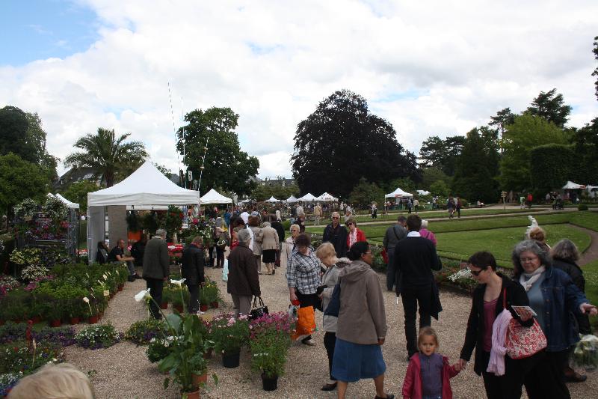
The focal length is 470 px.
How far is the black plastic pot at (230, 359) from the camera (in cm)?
604.3
